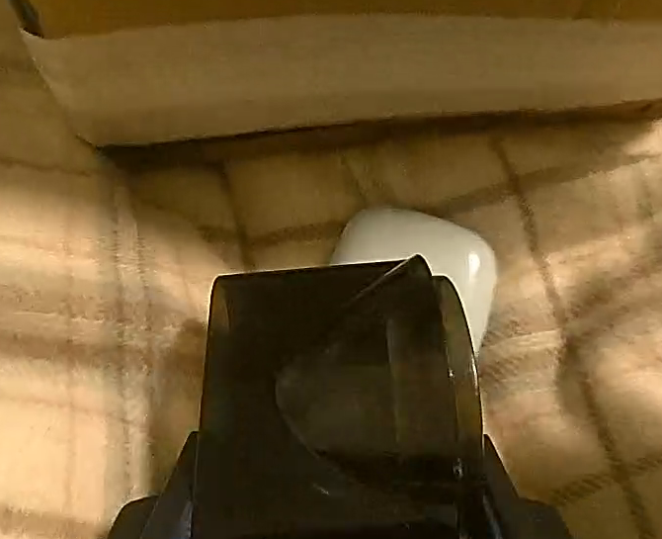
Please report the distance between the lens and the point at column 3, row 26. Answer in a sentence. From where the picture was taken, the point at column 3, row 26 is about 17.8 cm away.
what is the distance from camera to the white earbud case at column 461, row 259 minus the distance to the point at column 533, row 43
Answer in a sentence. Behind the point at column 533, row 43, at a greater camera distance, sits the white earbud case at column 461, row 259, by 2.9 cm.
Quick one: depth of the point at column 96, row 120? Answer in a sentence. The estimated depth of the point at column 96, row 120 from the camera is 15.7 cm.
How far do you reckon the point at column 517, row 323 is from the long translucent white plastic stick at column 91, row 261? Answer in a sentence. I'd need a view that shows the long translucent white plastic stick, and this one doesn't.
